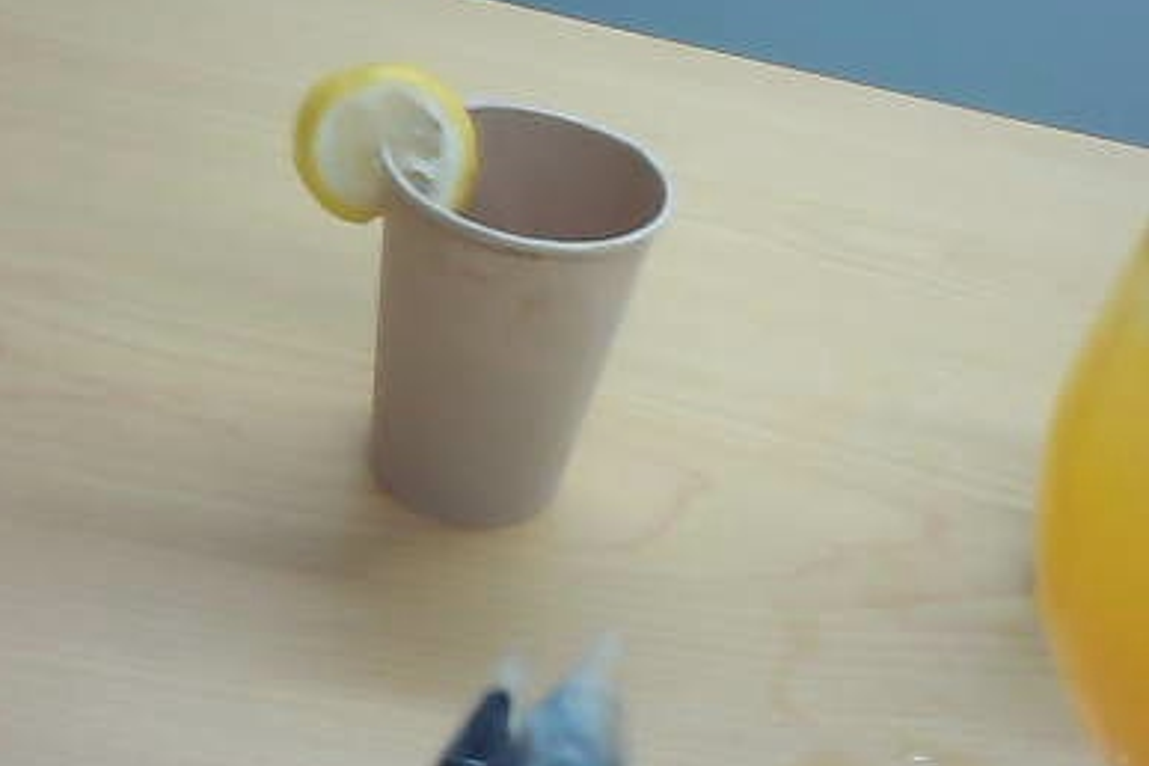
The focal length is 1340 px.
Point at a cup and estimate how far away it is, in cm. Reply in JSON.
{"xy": [506, 286], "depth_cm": 31.0}
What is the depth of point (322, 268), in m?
0.450
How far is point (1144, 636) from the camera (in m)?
0.165
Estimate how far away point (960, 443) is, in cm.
44.6
